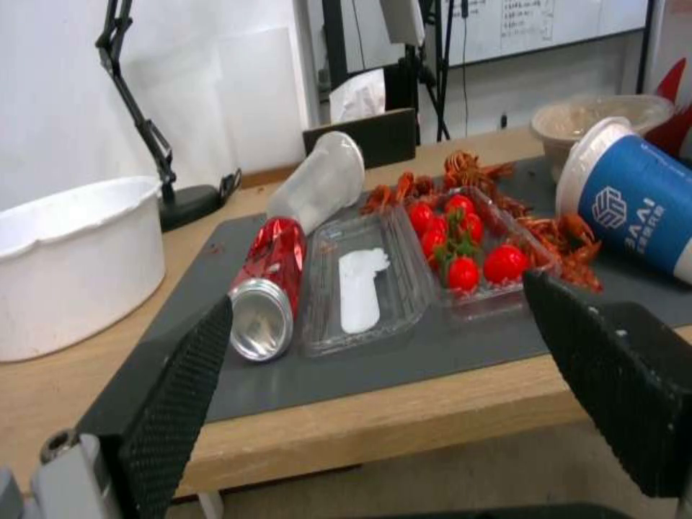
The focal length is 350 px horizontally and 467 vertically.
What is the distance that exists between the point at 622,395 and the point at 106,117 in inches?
38.00

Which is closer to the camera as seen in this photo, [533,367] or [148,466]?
[148,466]

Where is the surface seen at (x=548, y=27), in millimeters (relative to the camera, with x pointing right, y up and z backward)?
(1449, 1267, -2489)

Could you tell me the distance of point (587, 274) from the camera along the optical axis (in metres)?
0.258

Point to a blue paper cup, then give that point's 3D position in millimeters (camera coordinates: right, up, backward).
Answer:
(635,205), at (239, 36, -288)

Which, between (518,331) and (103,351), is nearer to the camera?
(518,331)

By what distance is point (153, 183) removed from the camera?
0.464 meters

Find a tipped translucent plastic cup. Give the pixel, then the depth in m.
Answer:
[321, 179], 0.493 m

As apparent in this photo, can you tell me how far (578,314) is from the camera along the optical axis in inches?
3.62

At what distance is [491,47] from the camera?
248.9 centimetres

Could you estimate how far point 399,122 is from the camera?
71.7cm

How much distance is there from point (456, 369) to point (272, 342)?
0.458 ft

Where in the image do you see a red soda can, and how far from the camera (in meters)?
(270, 285), 0.268 meters

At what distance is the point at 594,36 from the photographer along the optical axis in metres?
2.560

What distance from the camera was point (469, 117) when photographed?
9.272ft

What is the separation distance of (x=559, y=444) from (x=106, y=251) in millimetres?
1246

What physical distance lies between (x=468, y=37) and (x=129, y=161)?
2.364 meters

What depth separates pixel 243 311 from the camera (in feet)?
0.892

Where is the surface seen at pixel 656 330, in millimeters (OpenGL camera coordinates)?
(71, -11, -79)

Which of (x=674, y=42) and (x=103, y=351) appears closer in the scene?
(x=103, y=351)
